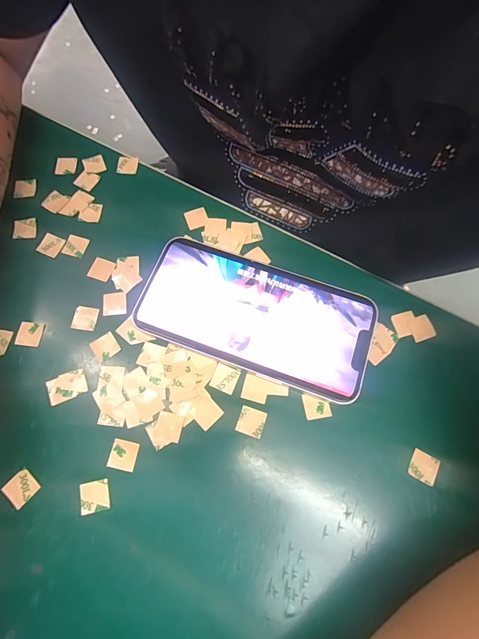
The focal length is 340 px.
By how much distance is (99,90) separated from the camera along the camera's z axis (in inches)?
48.30

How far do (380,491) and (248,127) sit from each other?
0.227 m

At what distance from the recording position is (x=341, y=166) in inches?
7.93

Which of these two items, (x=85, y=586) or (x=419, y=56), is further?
(x=85, y=586)

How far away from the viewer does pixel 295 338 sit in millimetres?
212

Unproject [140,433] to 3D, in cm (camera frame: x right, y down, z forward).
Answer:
(-5.7, 6.6, 19.9)

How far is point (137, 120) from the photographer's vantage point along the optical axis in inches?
47.63

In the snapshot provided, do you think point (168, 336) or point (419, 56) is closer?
point (419, 56)

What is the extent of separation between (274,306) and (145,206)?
0.400ft

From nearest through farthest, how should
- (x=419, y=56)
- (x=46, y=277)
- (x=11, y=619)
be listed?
(x=419, y=56) → (x=11, y=619) → (x=46, y=277)

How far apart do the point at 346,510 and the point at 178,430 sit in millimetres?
103

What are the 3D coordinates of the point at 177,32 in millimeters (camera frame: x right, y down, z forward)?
(-33, -154, 177)

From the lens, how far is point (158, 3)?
174 millimetres

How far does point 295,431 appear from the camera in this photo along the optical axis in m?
0.203

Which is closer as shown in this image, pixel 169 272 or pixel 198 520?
pixel 198 520

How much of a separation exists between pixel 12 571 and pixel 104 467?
0.207 feet

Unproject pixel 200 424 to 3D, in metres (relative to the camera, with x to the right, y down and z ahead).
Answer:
(-0.023, 0.061, 0.200)

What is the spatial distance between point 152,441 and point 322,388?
10.3 cm

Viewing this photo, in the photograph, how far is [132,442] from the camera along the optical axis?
19.7 centimetres

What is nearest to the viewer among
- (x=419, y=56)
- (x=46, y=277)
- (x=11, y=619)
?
(x=419, y=56)

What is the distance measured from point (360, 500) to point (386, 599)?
4.3cm

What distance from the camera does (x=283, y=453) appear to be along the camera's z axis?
0.652ft

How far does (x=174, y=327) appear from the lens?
0.703 ft
